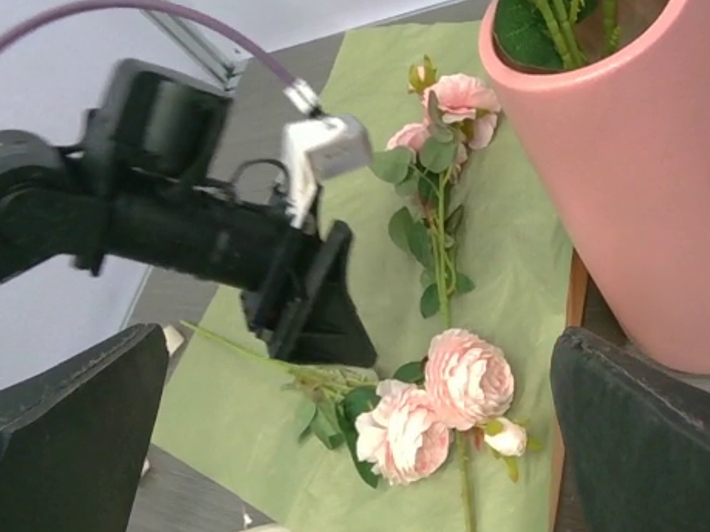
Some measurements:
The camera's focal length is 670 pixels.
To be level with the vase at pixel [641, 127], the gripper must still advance 0.123 m.
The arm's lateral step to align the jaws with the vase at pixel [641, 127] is 0.110 m to the right.
